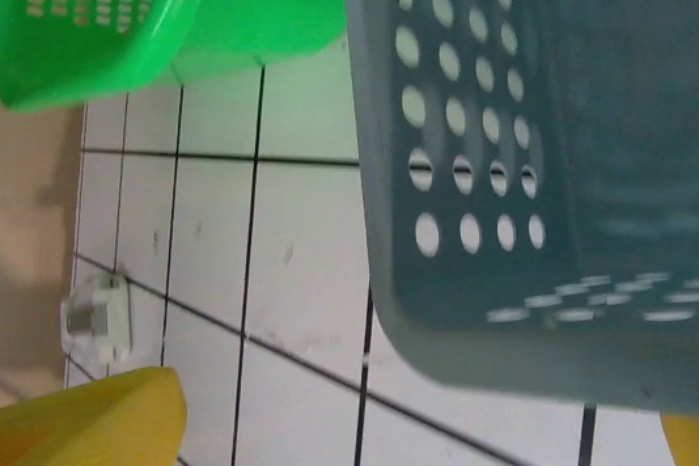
horizontal and vertical fingertip correction for the light blue basket @ (x=589, y=60)	right: 6 cm / up: 4 cm
jaw tips to the light blue basket @ (x=589, y=60) forward along the gripper's axis	10 cm
